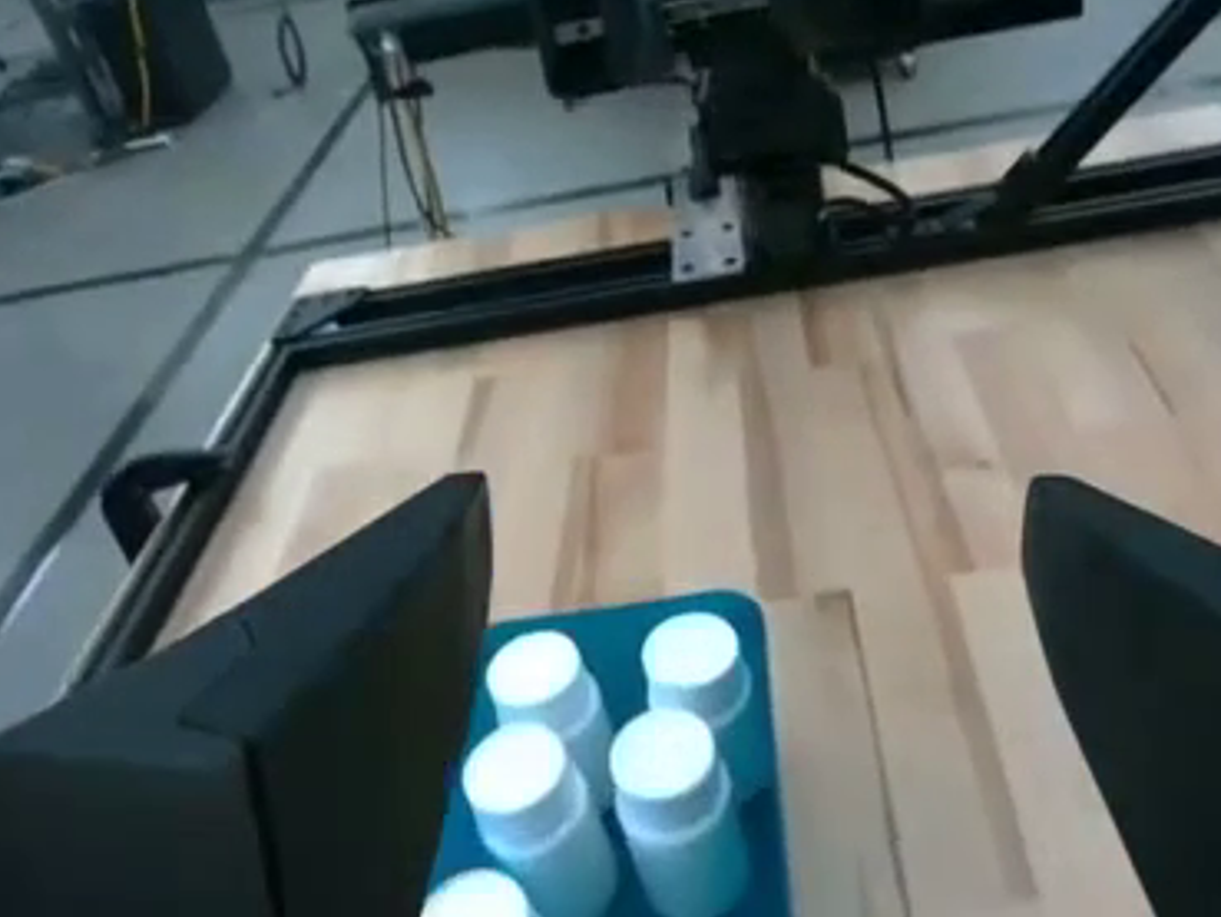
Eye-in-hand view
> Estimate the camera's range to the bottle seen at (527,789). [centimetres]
35 centimetres
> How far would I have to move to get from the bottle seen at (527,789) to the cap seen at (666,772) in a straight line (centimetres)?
5 centimetres
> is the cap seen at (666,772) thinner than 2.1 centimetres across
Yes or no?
no
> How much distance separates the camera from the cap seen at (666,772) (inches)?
14 inches
